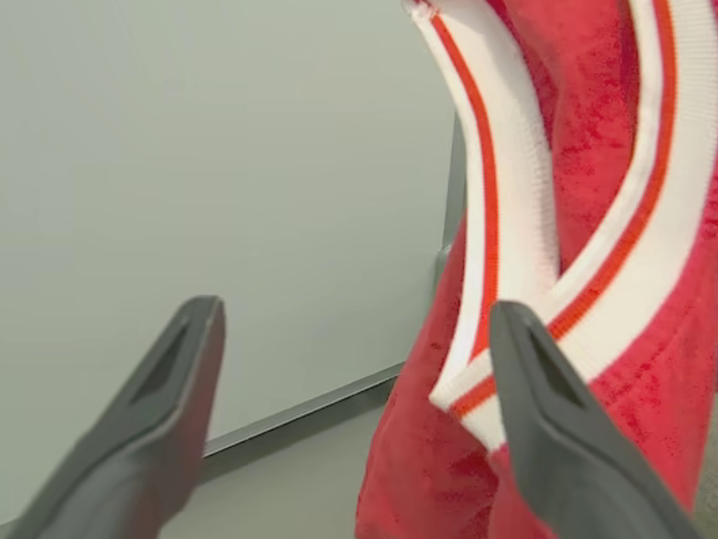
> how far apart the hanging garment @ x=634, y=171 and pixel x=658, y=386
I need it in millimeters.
45 millimetres.
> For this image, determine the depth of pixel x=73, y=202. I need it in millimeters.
546 millimetres.
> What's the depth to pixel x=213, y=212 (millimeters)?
630 millimetres.
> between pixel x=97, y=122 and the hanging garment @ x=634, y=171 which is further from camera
Pixel x=97, y=122.
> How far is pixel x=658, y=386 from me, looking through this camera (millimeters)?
126 millimetres.
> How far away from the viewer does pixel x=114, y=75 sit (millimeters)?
527 millimetres.
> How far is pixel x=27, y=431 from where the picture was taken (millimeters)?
600 millimetres.
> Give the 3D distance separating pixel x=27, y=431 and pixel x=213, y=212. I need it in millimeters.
270 millimetres.
